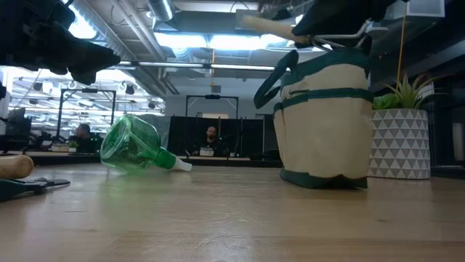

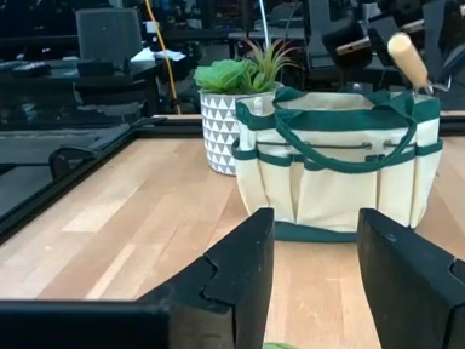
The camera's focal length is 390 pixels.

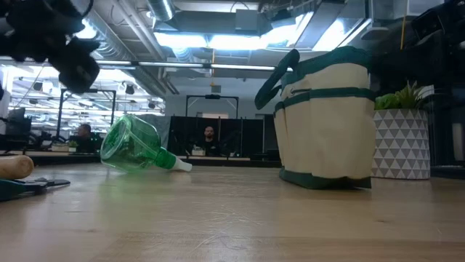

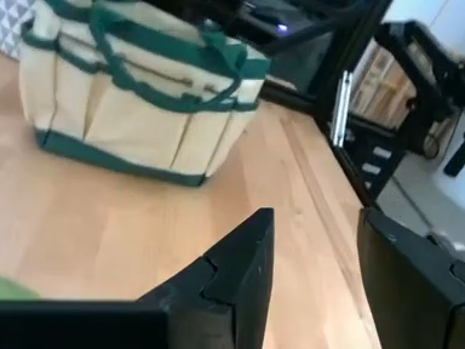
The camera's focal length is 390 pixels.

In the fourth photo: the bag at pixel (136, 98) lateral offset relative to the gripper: left by 132 mm
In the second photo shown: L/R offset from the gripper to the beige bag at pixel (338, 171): right by 46 mm
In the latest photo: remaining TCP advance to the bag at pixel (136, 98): 234 mm
